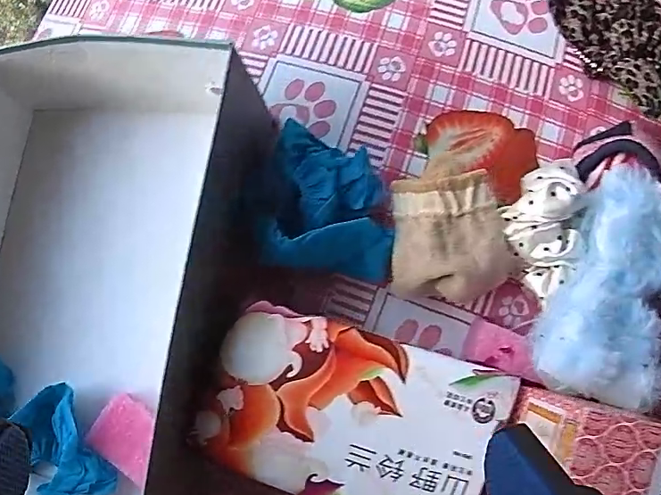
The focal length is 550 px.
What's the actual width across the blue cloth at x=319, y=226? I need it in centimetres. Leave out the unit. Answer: 6.3
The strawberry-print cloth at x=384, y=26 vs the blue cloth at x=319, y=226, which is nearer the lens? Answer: blue cloth
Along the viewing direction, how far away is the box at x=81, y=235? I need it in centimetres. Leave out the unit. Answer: 37.8
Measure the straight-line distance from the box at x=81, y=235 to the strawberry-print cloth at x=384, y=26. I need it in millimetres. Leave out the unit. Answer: 258
